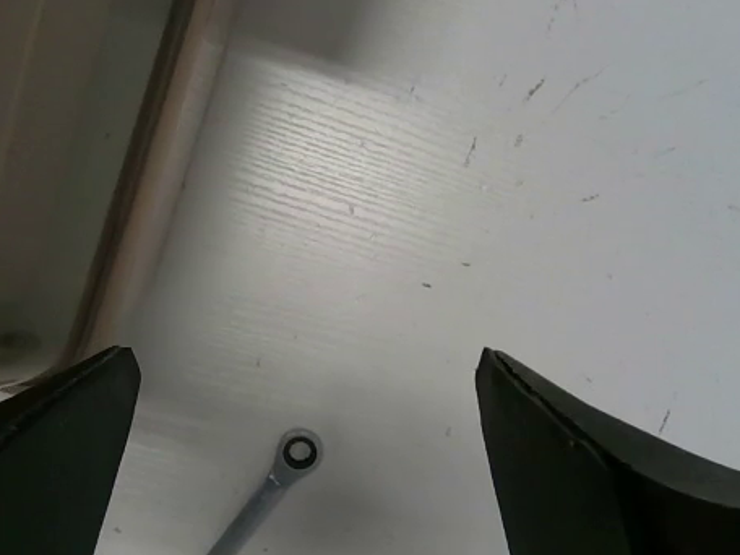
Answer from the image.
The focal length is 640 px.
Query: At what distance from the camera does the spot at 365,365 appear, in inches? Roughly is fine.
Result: Roughly 12in.
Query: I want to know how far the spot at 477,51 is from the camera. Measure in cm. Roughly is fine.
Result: It's roughly 32cm from the lens.
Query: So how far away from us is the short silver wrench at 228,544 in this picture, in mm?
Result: That's 306mm.
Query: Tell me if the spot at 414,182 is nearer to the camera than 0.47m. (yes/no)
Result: Yes.
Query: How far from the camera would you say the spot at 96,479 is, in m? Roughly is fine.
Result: 0.12m from the camera.
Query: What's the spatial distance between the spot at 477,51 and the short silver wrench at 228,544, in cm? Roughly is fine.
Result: It comes to 27cm.
